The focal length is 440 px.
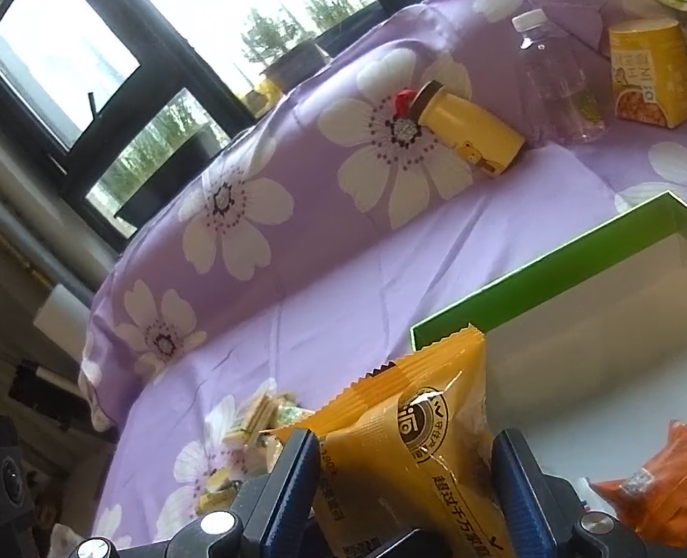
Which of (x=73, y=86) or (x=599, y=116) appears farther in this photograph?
(x=73, y=86)

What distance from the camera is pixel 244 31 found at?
1.192m

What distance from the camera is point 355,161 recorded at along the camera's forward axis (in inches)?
23.36

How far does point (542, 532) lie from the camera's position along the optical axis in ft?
0.221

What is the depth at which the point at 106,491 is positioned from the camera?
1.978 feet

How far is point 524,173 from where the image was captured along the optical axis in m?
0.457

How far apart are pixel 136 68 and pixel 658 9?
130.6cm

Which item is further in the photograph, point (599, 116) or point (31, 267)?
point (31, 267)

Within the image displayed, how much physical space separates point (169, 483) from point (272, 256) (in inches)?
14.36

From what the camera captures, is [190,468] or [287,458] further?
[190,468]

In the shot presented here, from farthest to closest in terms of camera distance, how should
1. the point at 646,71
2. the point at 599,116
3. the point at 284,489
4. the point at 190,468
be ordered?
1. the point at 190,468
2. the point at 599,116
3. the point at 646,71
4. the point at 284,489

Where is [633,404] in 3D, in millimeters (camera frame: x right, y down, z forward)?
(174, 73, 216)

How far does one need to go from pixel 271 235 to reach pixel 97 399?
504mm

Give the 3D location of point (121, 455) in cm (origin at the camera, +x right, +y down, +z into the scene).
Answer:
(-39.7, 29.0, 65.4)

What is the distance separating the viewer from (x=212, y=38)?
118.2 centimetres

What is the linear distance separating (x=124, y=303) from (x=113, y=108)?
0.775m

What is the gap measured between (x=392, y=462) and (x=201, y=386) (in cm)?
54.6

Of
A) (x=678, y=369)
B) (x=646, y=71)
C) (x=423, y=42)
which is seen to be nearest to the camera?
(x=678, y=369)

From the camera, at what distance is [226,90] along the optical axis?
119.6 centimetres

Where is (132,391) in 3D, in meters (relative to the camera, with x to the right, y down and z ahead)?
(-0.438, 0.216, 0.810)

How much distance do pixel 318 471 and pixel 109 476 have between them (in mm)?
713

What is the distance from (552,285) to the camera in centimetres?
26.5

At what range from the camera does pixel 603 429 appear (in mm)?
218
